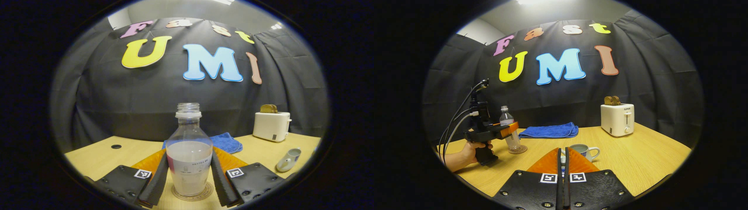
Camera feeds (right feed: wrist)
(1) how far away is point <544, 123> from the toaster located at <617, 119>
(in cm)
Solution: 47.9 centimetres
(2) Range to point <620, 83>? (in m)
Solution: 0.586 metres
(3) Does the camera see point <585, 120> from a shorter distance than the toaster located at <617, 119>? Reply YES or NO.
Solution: NO
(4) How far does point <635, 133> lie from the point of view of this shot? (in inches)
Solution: 13.7 inches
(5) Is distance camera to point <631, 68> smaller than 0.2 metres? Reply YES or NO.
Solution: NO
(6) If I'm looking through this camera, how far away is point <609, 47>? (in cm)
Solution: 58.9 centimetres
